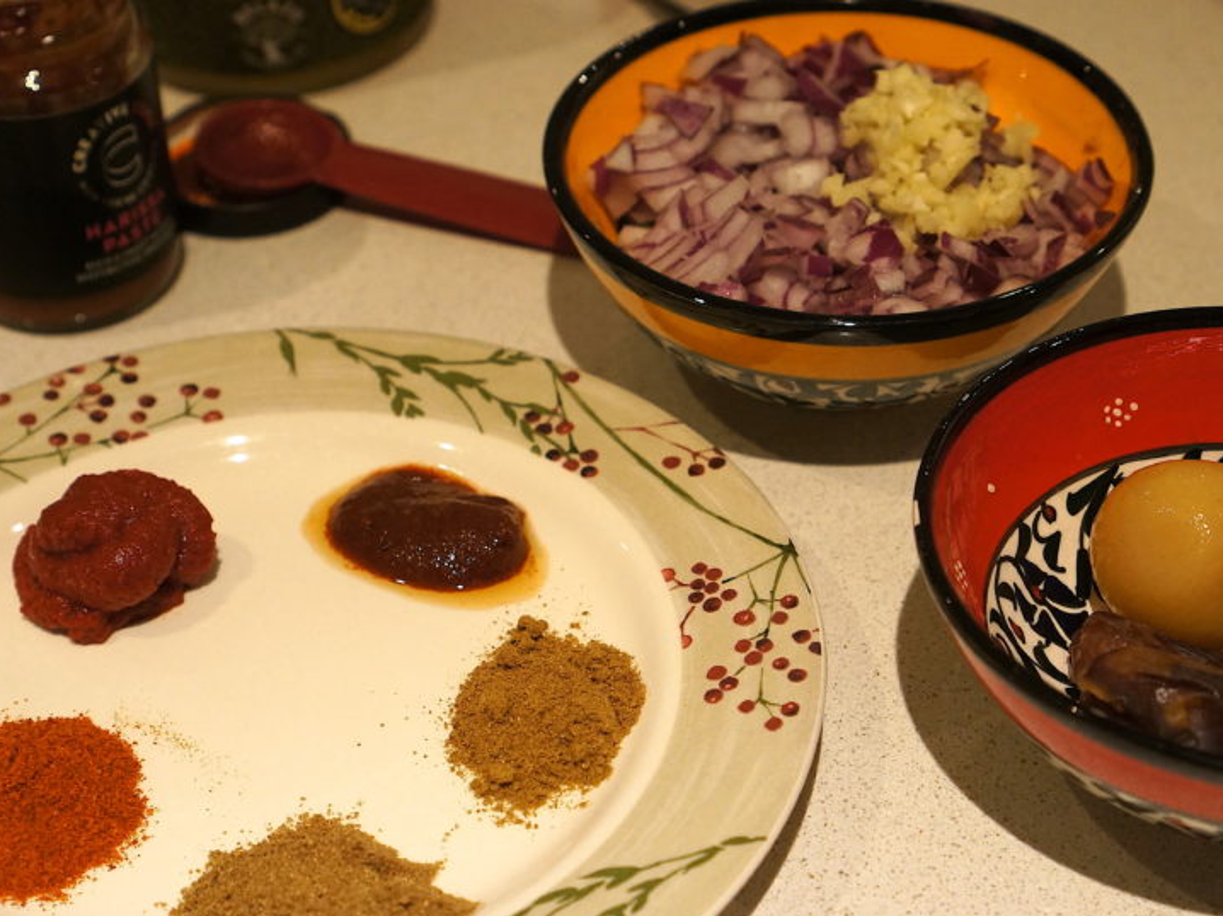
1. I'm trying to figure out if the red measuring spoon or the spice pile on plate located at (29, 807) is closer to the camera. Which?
the spice pile on plate
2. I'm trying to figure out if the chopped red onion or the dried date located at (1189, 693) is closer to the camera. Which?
the dried date
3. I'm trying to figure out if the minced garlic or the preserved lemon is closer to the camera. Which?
the preserved lemon
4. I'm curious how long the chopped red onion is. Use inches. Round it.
5 inches
